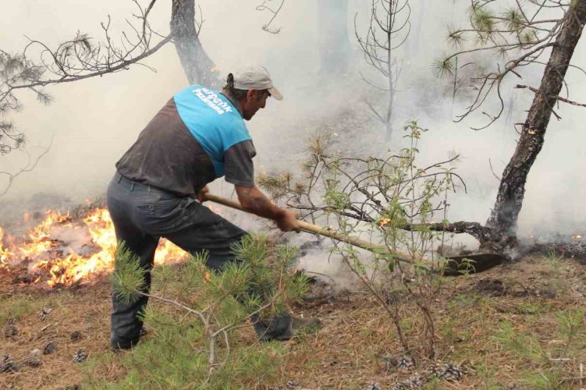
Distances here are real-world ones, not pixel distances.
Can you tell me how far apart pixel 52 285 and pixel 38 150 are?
157 inches

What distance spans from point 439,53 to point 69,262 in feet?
28.6

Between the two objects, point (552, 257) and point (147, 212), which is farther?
point (552, 257)

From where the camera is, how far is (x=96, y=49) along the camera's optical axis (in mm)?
6465

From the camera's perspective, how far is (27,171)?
323 inches

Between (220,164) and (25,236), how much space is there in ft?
12.8

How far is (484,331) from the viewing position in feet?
12.2

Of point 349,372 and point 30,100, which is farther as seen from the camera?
point 30,100

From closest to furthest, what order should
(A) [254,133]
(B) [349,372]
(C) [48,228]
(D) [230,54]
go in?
(B) [349,372]
(C) [48,228]
(A) [254,133]
(D) [230,54]

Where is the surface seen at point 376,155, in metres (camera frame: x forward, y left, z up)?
(8.01, -1.11, 0.53)

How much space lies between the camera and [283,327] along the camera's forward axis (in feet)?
12.7

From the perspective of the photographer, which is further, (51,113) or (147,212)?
(51,113)

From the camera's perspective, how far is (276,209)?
3.82 m

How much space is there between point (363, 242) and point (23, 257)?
398 centimetres

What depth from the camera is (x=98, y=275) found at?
5.71 metres

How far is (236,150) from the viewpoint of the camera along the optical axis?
11.7ft

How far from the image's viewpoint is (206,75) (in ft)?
21.7

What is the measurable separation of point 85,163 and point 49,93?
1443mm

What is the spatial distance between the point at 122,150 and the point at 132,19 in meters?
3.97

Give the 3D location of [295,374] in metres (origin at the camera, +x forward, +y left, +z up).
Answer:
(3.45, -0.01, -1.03)

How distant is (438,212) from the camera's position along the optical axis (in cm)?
616

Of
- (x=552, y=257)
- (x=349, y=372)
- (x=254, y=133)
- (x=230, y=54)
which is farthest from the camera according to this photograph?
(x=230, y=54)

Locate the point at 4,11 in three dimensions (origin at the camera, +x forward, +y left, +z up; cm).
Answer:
(1068, 521, 332)
